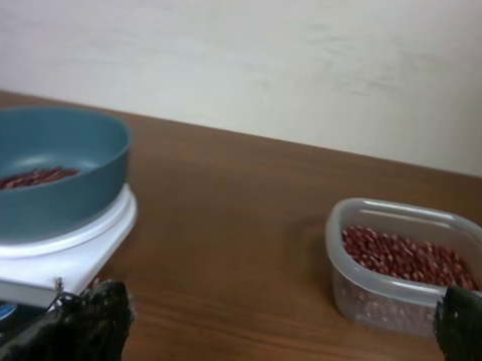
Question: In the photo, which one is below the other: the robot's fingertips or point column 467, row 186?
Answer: The robot's fingertips.

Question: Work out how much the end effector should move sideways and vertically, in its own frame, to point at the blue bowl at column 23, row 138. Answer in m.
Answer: 0.276 m to the left / 0.029 m down.

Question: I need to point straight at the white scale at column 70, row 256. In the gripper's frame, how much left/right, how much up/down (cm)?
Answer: 18.6 cm to the left / 10.3 cm down.

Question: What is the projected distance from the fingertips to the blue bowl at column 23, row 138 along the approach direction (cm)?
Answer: 24.8 cm.

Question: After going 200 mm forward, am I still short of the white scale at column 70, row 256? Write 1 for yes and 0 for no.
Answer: 0

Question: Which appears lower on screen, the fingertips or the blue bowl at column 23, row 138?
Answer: The fingertips.

